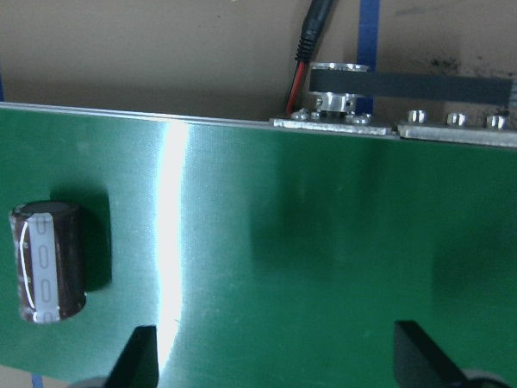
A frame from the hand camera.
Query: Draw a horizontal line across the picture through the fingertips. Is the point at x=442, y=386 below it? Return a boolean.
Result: True
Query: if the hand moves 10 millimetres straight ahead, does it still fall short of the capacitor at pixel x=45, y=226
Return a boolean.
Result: True
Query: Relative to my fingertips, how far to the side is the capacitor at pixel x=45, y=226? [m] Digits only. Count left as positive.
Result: +0.102
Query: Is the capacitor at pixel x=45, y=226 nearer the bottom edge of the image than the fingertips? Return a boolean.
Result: False
